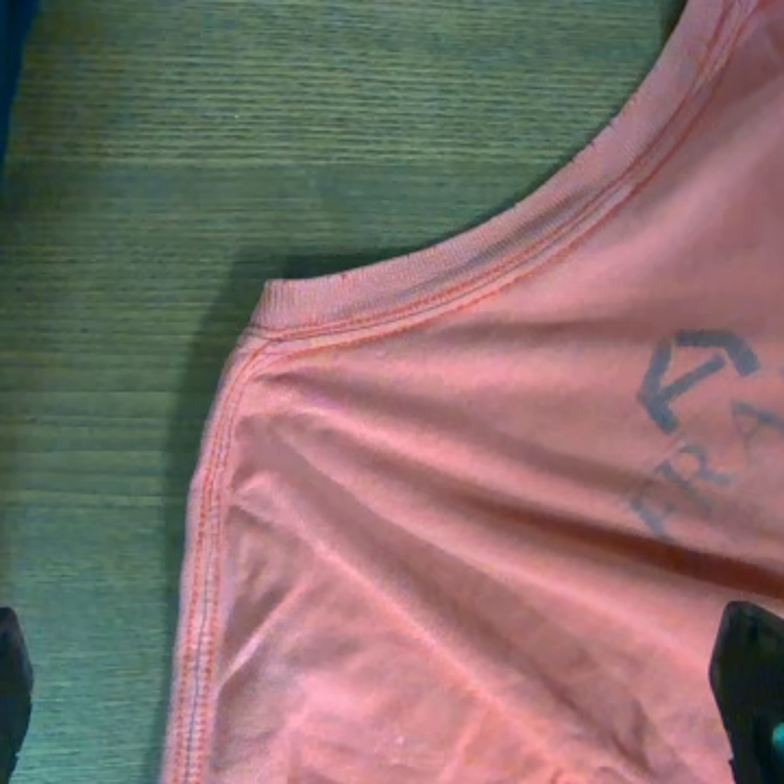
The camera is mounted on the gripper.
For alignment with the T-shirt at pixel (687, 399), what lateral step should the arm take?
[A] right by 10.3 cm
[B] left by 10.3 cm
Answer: [A] right by 10.3 cm
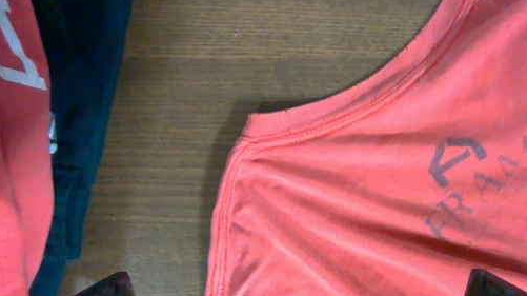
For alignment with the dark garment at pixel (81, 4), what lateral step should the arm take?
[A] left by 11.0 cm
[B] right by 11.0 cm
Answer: [A] left by 11.0 cm
